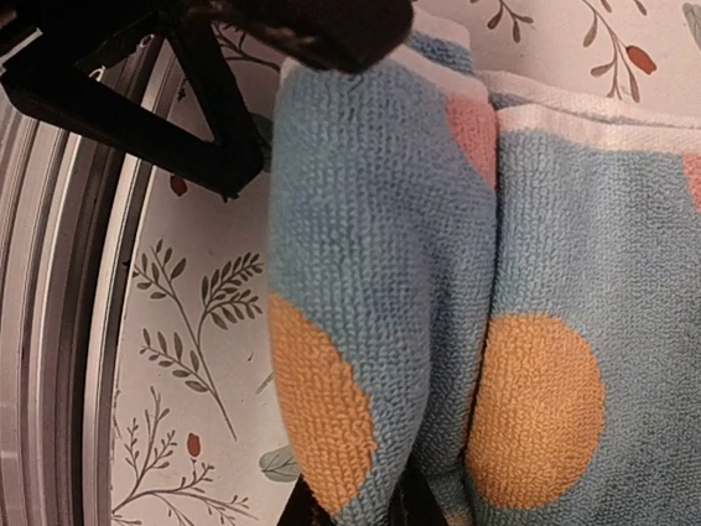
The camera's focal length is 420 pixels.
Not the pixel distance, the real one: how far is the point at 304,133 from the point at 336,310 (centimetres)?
about 3.0 centimetres
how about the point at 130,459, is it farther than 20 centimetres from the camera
no
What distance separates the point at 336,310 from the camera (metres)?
about 0.066 metres
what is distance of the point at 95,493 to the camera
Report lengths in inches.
about 6.0 inches
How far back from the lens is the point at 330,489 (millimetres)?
about 66 millimetres
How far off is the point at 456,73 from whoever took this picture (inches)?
about 3.3 inches
